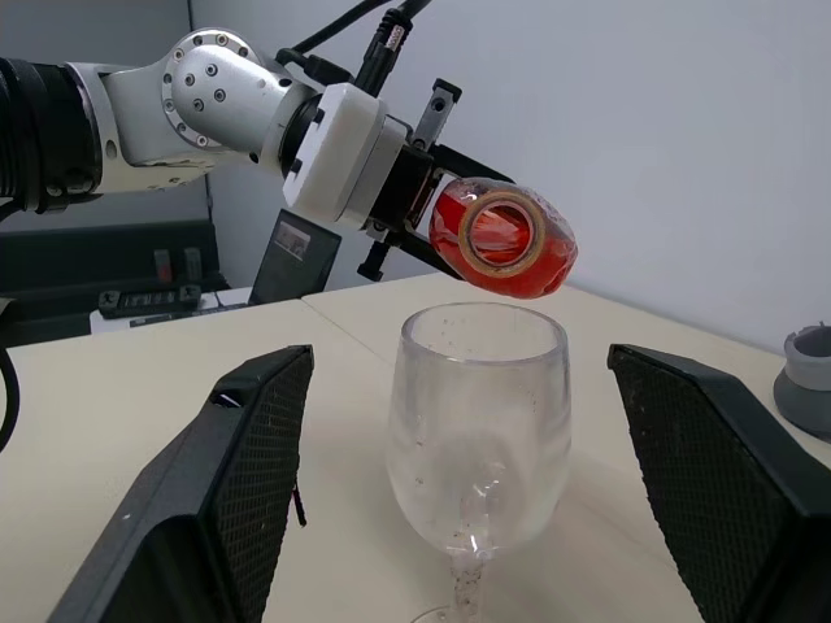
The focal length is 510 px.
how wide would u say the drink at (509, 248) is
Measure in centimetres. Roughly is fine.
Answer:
4 centimetres
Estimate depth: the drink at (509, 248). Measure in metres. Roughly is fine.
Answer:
0.21 metres
